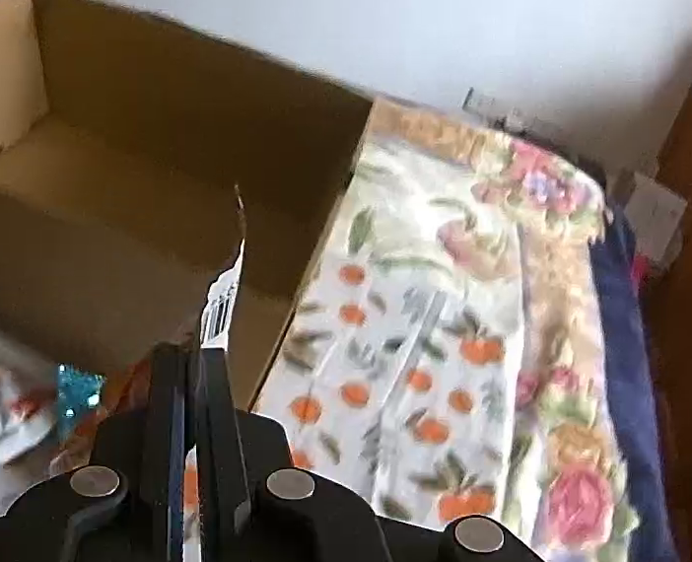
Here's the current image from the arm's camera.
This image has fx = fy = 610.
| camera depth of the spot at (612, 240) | 1.21 m |
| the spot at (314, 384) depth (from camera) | 0.39 m |
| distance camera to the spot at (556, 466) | 0.75 m |
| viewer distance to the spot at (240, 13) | 1.99 m |
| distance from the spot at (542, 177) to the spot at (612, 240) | 0.21 m |
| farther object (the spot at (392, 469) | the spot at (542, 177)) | the spot at (542, 177) |
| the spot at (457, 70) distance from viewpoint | 2.00 m |
